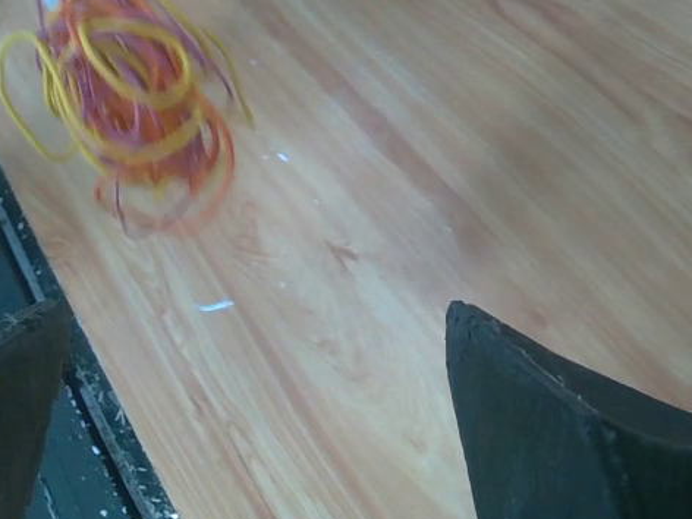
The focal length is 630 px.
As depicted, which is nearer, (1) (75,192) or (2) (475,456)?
(2) (475,456)

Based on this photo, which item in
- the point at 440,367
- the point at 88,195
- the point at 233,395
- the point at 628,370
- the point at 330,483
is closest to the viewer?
the point at 628,370

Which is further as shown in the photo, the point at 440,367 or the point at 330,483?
the point at 330,483

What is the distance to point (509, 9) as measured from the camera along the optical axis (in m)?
0.329

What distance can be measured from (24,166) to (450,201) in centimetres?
38.0

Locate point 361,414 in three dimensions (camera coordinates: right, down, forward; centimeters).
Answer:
(0.7, 8.5, 35.3)

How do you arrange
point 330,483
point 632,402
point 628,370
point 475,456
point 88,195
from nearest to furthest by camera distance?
point 632,402 < point 475,456 < point 628,370 < point 330,483 < point 88,195

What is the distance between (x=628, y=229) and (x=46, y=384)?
258mm

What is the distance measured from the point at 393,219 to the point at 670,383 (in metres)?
0.150

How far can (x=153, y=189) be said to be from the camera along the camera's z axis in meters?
0.440

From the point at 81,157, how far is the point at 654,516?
1.601 ft

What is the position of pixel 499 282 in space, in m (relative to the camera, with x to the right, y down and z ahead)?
(0.075, 0.011, 0.323)

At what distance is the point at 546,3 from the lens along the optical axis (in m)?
0.321

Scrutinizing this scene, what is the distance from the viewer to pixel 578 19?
1.028ft

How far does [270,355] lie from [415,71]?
186 mm

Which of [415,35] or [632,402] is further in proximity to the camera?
[415,35]

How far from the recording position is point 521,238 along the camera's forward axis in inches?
12.58

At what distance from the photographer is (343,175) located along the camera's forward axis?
368mm

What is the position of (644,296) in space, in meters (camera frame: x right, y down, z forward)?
(0.131, 0.016, 0.294)

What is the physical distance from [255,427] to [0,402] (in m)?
0.288

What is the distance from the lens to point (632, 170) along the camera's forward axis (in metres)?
0.299

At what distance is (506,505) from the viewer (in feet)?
0.364

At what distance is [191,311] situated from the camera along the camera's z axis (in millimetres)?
415
